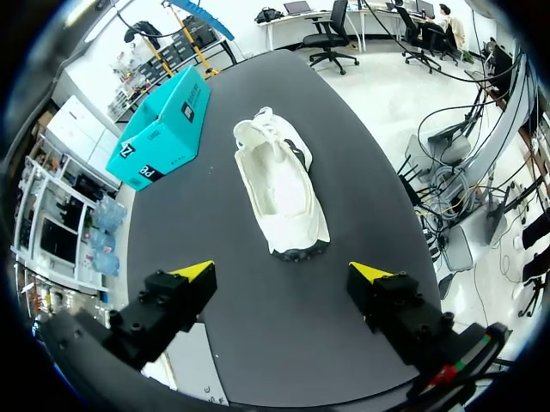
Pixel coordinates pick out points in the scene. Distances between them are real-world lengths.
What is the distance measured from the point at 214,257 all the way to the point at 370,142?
0.365 metres

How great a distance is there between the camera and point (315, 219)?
209mm

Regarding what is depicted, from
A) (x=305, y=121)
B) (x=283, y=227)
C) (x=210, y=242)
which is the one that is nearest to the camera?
(x=283, y=227)

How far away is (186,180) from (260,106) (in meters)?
0.280

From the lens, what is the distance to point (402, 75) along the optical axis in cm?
142.7

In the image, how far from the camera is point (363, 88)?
1468 millimetres

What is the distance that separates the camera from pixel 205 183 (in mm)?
384

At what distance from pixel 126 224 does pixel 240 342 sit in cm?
249.6

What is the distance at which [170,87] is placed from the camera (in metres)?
0.530

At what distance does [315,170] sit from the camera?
12.45 inches

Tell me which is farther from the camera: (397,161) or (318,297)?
(397,161)

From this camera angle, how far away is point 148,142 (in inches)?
13.36

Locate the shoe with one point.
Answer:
(279, 184)

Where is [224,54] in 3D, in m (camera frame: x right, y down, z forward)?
(-0.889, -2.411, 2.127)

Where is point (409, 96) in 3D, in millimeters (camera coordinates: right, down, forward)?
(1354, -1097, 1274)

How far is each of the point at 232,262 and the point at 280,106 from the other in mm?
388

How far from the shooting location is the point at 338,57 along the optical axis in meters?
1.663

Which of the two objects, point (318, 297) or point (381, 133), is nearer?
point (318, 297)
